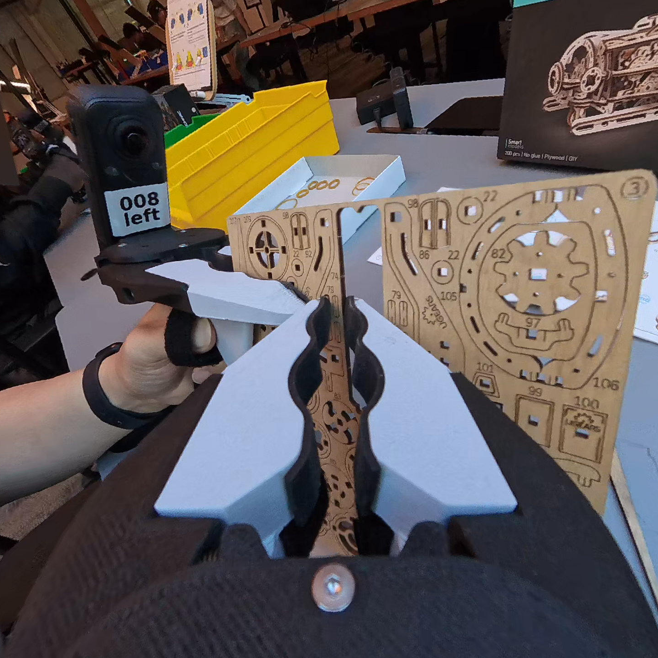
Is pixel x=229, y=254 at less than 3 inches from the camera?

no

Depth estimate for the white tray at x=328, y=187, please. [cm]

54.6 centimetres

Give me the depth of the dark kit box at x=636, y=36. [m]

0.279 metres

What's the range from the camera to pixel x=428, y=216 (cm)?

11.7 centimetres

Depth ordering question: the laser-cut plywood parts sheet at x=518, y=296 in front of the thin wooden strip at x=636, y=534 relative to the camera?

yes

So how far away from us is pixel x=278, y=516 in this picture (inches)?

2.8 inches

